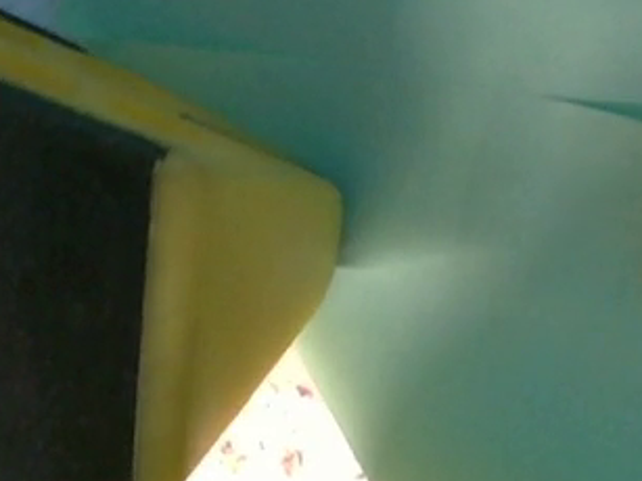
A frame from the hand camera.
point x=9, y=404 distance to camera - 2.5 in
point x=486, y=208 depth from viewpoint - 3.7 in
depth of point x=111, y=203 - 2.4 in
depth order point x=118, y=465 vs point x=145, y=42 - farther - point x=145, y=42
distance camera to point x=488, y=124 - 3.5 in
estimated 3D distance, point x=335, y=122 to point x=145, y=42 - 1.2 in
